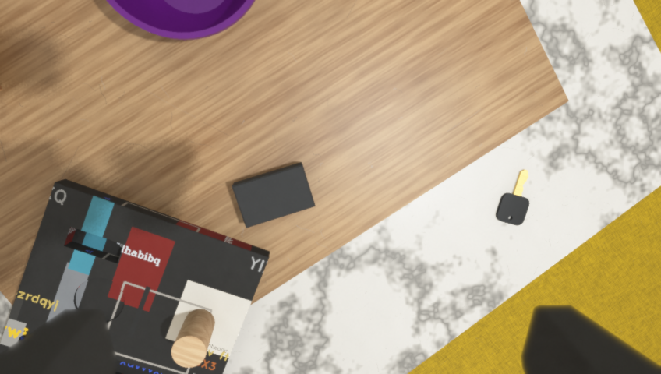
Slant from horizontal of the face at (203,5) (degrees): 0
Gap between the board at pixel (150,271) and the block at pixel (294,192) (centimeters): 1.8
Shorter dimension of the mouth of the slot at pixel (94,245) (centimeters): 1.7
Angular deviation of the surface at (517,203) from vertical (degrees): 90
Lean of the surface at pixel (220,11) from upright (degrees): 38
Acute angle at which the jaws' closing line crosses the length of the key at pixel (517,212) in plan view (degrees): 74
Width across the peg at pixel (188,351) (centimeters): 2.6
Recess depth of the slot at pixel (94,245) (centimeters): 1.5
